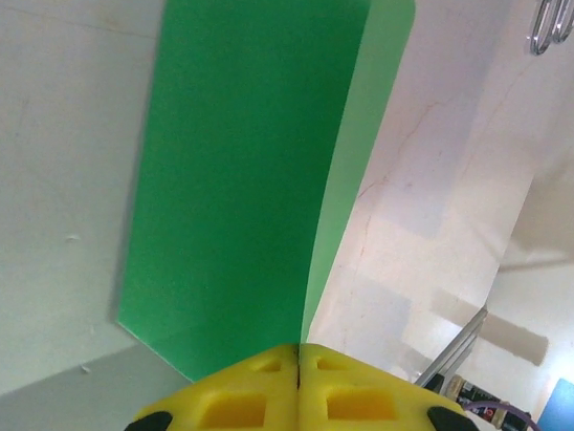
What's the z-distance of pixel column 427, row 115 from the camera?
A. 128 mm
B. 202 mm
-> B
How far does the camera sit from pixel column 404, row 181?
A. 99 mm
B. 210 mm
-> B
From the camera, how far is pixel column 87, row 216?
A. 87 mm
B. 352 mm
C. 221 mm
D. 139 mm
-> A
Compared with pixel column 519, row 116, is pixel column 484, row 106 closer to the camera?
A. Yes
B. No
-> A
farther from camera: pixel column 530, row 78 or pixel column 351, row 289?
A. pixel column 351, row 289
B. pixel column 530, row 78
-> B
